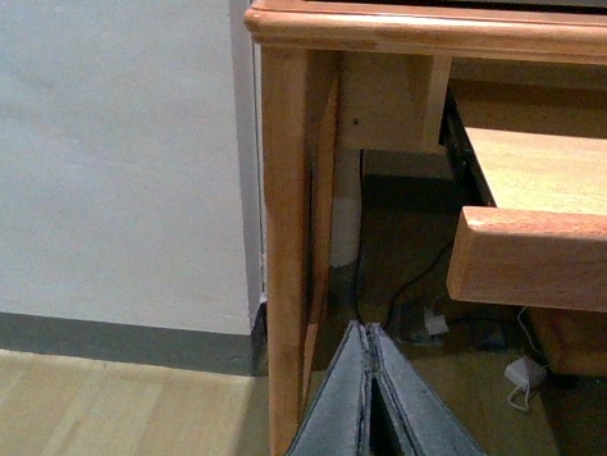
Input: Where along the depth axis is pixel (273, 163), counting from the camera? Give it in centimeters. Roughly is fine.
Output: Around 45 centimeters.
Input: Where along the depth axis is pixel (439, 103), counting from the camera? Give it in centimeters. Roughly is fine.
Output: Around 39 centimeters.
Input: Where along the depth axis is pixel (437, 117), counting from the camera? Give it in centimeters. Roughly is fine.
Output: Around 40 centimeters.
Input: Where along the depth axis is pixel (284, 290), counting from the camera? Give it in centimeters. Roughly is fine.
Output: Around 52 centimeters.
